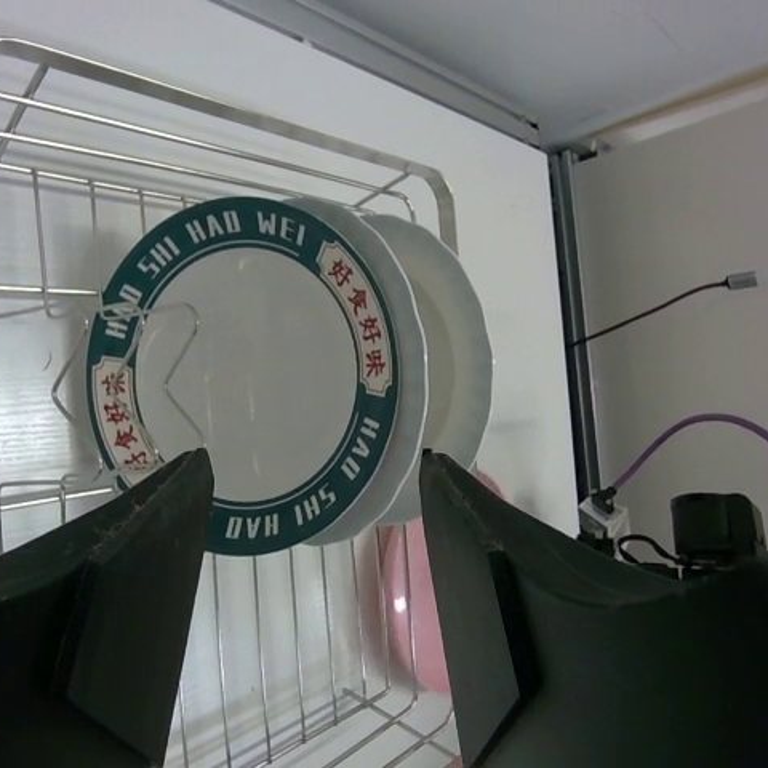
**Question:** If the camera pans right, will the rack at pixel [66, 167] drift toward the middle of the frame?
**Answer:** no

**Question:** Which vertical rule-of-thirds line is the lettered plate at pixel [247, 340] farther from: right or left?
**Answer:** right

